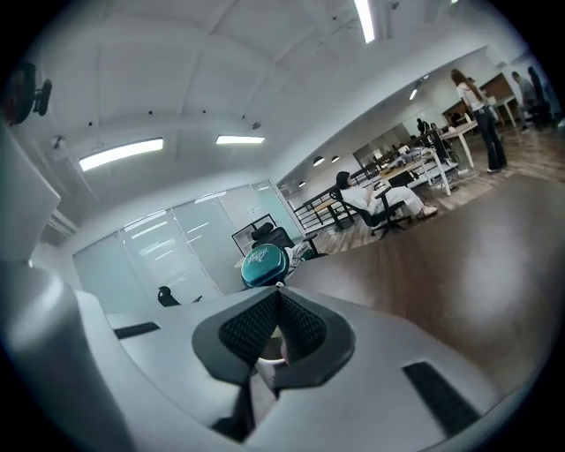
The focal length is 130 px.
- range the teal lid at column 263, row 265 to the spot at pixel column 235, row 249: 2.9 meters
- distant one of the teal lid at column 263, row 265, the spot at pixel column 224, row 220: The spot at pixel column 224, row 220
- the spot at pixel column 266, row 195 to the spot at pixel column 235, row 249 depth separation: 1.3 meters
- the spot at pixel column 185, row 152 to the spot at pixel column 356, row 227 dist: 4.3 meters
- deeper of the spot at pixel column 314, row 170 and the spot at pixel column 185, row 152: The spot at pixel column 314, row 170
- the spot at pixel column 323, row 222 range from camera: 4.5 meters
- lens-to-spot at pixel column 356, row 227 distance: 2.7 meters
